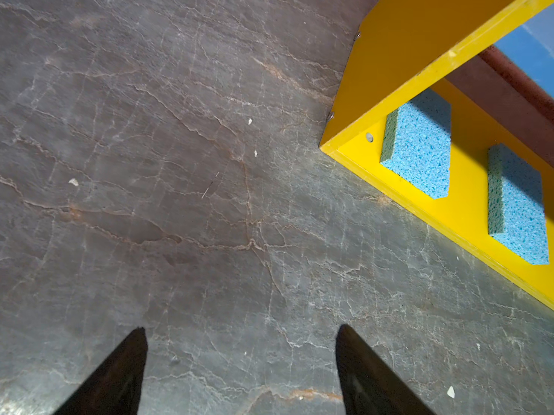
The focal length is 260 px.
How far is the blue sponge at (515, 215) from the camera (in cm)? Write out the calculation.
True size ~ 12.5 cm
Edge pixels: (509, 149), (520, 256)
Size in the image = sqrt((520 - 509)**2 + (256 - 149)**2) = 108 px
Distance from the camera = focal length * true size / size in the image = 260 * 12.5 / 108 = 30.1 cm
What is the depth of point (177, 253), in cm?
18.0
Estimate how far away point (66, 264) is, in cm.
15.6
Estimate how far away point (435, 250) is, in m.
0.268
